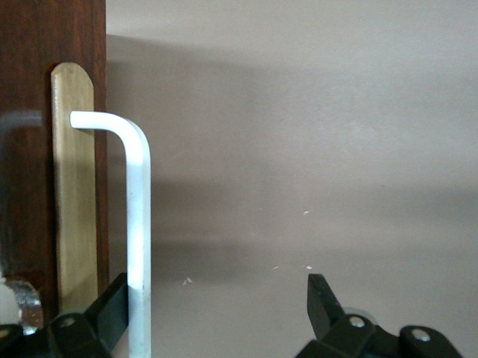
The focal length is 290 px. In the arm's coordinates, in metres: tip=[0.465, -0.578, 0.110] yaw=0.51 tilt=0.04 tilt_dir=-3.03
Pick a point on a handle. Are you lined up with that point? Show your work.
Handle: pixel (139, 224)
Going straight down, the gripper lands at: (235, 236)
Offset right in the image ≈ -0.032 m
Offset up in the image ≈ 0.047 m
Image right, in the arm's axes = (cos(yaw), sin(yaw)) = (cos(0.51), sin(0.51)) = (0.873, 0.488)
Image up, in the arm's axes = (-sin(yaw), cos(yaw)) = (-0.488, 0.873)
Move = offset right * image right + offset up * image up = -0.032 * (0.873, 0.488) + 0.047 * (-0.488, 0.873) = (-0.051, 0.025) m
Target = tip + move = (0.465, -0.578) + (-0.051, 0.025) = (0.414, -0.553) m
Length of the move = sqrt((-0.051)^2 + 0.025^2) = 0.057 m
Lined up (within 0.02 m)? 0.057 >= 0.02, so no
